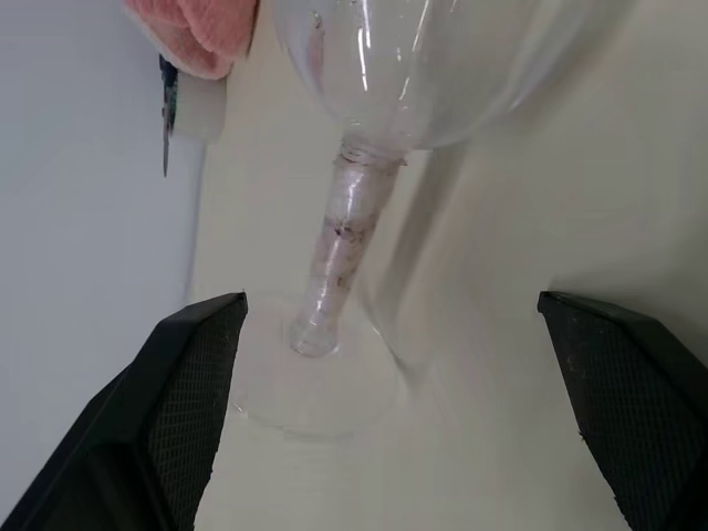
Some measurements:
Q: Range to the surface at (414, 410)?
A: approximately 14.9 centimetres
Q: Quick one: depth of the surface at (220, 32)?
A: approximately 32.7 centimetres
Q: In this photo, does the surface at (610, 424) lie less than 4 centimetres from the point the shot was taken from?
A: nope
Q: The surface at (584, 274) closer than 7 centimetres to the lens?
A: nope
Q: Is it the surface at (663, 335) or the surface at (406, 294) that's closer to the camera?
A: the surface at (663, 335)
